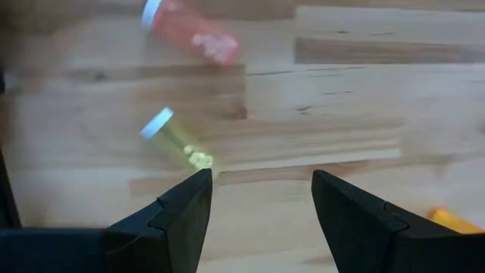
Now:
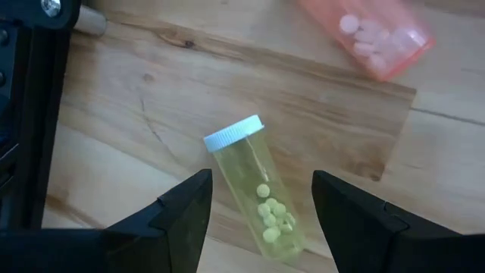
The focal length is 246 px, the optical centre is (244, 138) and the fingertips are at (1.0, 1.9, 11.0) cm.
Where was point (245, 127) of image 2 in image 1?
[163, 117]
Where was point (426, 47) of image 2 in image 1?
[238, 44]
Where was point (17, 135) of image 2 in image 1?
out of view
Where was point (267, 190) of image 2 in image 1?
[190, 148]
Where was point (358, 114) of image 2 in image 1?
[221, 87]
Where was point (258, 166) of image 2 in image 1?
[178, 137]
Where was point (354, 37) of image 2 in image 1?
[203, 47]
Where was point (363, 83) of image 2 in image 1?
[216, 69]
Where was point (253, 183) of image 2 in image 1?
[181, 148]
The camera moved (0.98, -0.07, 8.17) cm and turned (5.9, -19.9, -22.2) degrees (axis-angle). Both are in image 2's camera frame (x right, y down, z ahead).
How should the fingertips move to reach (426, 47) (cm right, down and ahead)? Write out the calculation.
Same point in image 1: (238, 44)
Lens distortion: small
Without the rotation = (238, 44) rotated by (-5.9, 19.9, 22.2) degrees = (357, 87)
Disparity in x = 357 - 426 = -69 px
Pixels from centre = 357 - 244 = 113 px
Depth = (focal length · move right - pixels from centre · move ahead) / disparity = (246 · 0.98 - 113 · 8.17) / (-69) = (241.08 - 923.21) / (-69) = -682.13 / (-69) = 9.9 cm
Right of the camera = (x - centre x) · depth / focal length = (426 - 244) · 9.9 / 246 = 7.3 cm
Down from the camera = (y - centre y) · depth / focal length = (47 - 138) · 9.9 / 246 = -3.7 cm
Offset = (right, down, depth) - fingertips = (7.3, -3.7, 9.9) - (1.0, 1.9, 11.0) = (6.3, -5.6, -1.1) cm
Would closing now pinch that exact spot? no
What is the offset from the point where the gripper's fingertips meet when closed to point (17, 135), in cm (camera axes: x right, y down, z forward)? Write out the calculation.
Same point in image 1: out of view, so can't triangulate
Estimated depth ≈ 13.2 cm
Right of the camera = (x - centre x) · depth / focal length = (17 - 244) · 13.2 / 246 = -12.2 cm
Down from the camera = (y - centre y) · depth / focal length = (135 - 138) · 13.2 / 246 = -0.2 cm
Offset = (right, down, depth) - fingertips = (-12.2, -0.2, 13.2) - (1.0, 1.9, 11.0) = (-13.2, -2.1, 2.2) cm
Would closing now pinch that exact spot? no
